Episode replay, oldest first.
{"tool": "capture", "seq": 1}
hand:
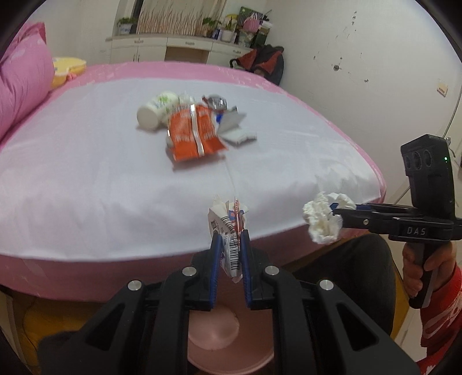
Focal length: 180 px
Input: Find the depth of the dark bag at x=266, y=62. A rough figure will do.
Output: About 172 centimeters.
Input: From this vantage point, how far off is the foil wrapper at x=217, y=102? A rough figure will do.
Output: About 43 centimeters.
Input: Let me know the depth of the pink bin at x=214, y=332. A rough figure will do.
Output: About 48 centimeters.
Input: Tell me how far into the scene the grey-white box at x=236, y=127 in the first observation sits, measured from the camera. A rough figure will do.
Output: About 38 centimeters.
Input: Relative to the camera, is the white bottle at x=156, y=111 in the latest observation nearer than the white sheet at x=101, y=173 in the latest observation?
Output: No.
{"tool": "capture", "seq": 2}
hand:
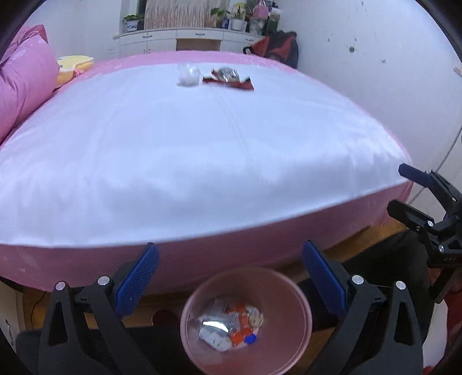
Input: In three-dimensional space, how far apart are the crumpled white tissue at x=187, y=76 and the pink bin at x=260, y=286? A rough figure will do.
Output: About 52 centimeters.
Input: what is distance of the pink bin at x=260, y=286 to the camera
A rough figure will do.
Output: About 38 centimeters.
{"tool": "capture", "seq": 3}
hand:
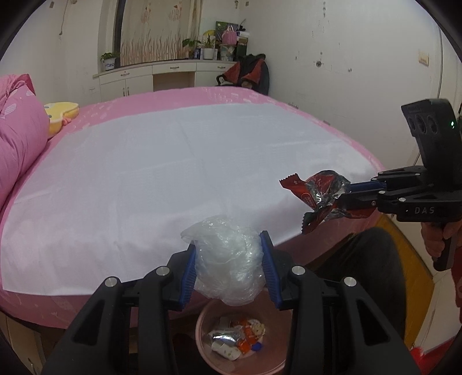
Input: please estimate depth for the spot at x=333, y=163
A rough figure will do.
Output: About 46 centimeters.
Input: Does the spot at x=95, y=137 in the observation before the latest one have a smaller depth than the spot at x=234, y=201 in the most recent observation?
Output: Yes.
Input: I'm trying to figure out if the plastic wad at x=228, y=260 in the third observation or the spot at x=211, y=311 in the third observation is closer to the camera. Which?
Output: The plastic wad at x=228, y=260 in the third observation.
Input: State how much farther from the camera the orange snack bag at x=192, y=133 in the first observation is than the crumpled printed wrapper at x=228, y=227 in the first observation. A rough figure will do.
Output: About 15 centimeters.
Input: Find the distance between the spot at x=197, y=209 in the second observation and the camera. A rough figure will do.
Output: About 18 centimeters.
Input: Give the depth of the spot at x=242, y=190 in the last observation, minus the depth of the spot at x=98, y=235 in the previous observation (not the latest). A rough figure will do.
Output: 20 centimeters.
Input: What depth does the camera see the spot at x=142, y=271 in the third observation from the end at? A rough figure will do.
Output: About 22 centimeters.
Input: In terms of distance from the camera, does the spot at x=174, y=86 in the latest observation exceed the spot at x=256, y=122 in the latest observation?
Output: Yes.
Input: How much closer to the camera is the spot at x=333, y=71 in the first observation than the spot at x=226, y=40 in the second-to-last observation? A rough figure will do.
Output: 58 centimeters.
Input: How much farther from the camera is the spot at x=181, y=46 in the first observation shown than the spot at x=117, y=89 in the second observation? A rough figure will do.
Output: 137 centimeters.
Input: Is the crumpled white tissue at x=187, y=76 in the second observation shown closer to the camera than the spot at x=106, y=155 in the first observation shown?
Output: No.
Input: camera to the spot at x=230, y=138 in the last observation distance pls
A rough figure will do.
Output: About 52 centimeters.
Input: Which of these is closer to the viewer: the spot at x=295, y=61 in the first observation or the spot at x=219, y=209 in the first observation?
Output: The spot at x=219, y=209 in the first observation.
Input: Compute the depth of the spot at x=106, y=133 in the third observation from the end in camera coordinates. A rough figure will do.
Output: About 28 centimeters.
